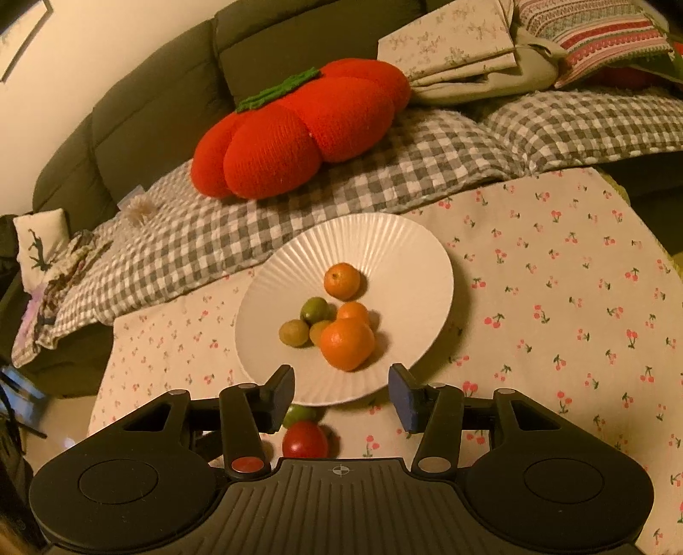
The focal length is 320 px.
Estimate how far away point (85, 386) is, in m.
0.790
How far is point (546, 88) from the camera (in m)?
0.358
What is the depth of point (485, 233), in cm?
30.9
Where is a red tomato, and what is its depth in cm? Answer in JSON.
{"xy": [304, 440], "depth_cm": 22.1}
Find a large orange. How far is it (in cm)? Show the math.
Location: (347, 342)
Opposite edges: (327, 361), (366, 324)
Apparent size = √((366 - 327)² + (361 - 324)²) = 54 px
True size ≈ 4.1 cm
Depth = focal length × true size / apparent size = 320 × 4.1 / 54 = 24.3 cm
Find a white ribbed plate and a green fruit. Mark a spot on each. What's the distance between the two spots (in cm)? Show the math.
White ribbed plate: pixel (406, 268), depth ≈ 29.3 cm
Green fruit: pixel (293, 332), depth ≈ 28.1 cm
Difference in the image plane ≈ 11.9 cm
Depth difference = 29.3 - 28.1 = 1.2 cm
Total distance = √(difference in the image plane² + depth difference²) = √(11.9² + 1.2²) = 12.0 cm
